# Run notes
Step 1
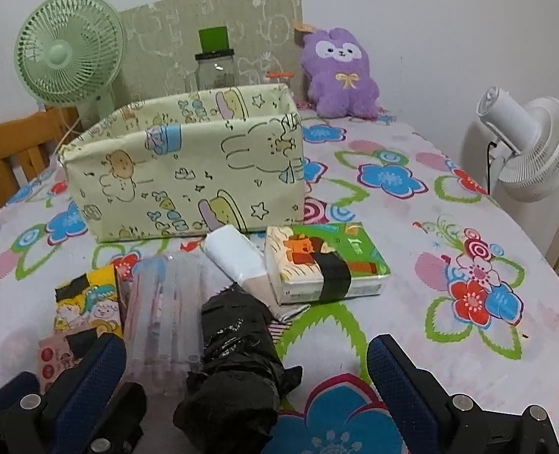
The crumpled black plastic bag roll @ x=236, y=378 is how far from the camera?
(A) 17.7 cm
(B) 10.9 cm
B

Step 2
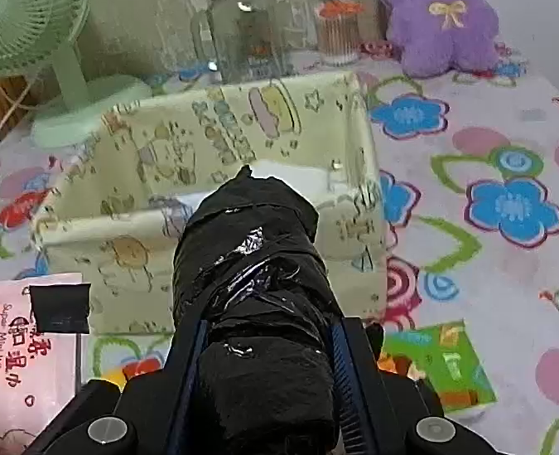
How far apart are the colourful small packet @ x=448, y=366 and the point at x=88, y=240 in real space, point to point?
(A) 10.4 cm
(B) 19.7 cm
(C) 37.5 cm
B

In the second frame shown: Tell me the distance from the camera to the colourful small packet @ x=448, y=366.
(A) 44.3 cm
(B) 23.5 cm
B

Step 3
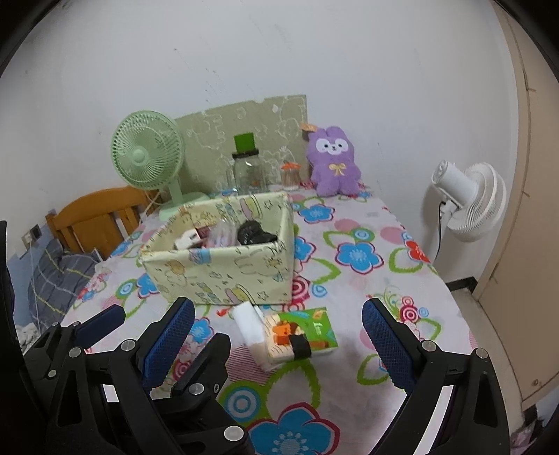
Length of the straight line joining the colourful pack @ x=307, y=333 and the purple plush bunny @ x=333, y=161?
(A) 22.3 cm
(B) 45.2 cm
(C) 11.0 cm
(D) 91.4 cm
B

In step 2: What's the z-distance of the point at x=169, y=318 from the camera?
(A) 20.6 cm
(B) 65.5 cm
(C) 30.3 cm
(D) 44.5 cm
C

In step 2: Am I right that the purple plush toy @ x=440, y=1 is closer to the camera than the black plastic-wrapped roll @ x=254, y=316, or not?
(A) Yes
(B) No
B

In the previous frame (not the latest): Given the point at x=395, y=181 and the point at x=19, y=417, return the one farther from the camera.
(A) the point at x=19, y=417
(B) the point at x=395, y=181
B

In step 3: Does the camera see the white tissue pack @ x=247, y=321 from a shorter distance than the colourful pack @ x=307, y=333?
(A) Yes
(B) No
B

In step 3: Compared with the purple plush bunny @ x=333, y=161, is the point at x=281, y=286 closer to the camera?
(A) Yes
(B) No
A

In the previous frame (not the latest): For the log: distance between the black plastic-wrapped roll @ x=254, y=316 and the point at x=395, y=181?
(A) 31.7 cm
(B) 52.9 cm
A

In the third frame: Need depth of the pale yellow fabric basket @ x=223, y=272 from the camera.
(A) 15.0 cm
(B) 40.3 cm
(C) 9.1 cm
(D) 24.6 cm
D

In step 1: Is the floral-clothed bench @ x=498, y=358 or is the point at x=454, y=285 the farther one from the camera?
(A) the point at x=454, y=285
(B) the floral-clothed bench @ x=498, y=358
A

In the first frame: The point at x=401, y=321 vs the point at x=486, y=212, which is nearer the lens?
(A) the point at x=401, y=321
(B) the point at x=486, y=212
A

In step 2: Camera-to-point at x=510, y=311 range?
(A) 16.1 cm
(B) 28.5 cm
B

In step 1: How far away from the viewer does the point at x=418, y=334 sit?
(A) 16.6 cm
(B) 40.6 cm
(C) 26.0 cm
A

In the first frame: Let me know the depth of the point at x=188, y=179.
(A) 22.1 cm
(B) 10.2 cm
A

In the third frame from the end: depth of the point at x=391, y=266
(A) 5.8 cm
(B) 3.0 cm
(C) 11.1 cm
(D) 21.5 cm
D

